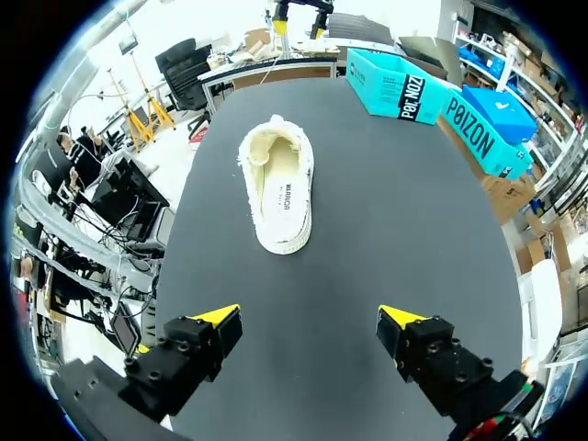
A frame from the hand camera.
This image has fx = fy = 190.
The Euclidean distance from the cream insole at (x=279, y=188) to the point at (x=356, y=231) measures 5.2 inches.
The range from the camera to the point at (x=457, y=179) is 12.9 inches.
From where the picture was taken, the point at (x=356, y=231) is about 11.0 inches away.
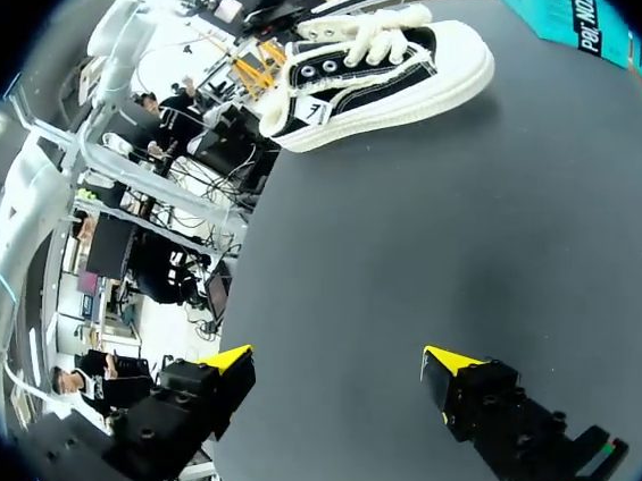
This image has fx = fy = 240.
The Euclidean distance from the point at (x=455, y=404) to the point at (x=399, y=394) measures 4.5 inches.
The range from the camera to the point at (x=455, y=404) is 2.4 inches.
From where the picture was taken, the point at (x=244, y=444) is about 8.4 inches away.
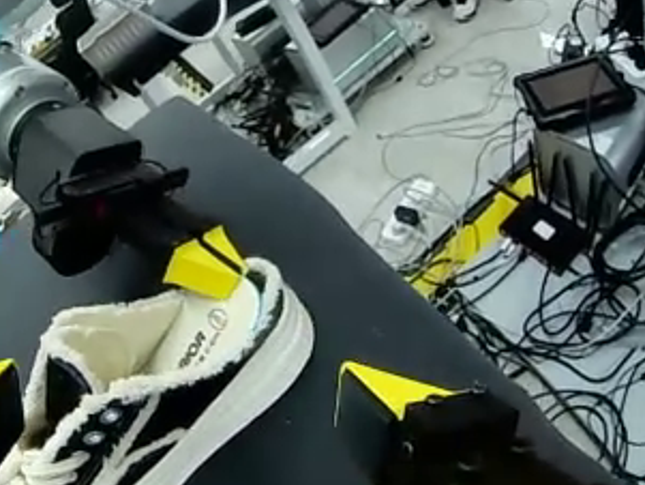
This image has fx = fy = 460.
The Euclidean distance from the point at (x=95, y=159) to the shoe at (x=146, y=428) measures 6.7 inches.
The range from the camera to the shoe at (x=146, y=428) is 7.8 inches.
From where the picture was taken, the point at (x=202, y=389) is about 8.4 inches away.
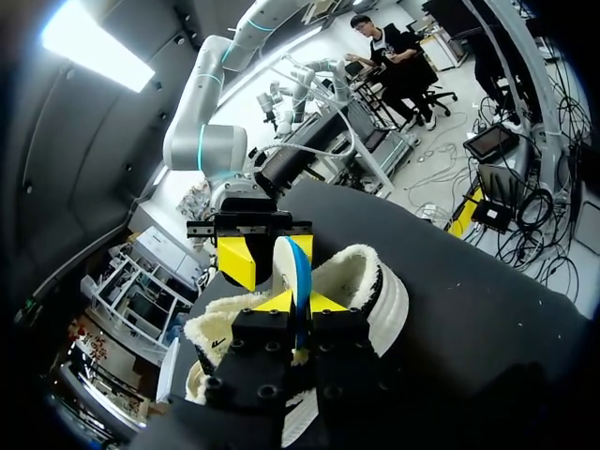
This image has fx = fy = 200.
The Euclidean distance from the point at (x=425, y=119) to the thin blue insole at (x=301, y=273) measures 86.7 inches.
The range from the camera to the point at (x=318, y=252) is 10.5 inches.
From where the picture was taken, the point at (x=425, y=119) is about 61.3 inches away.
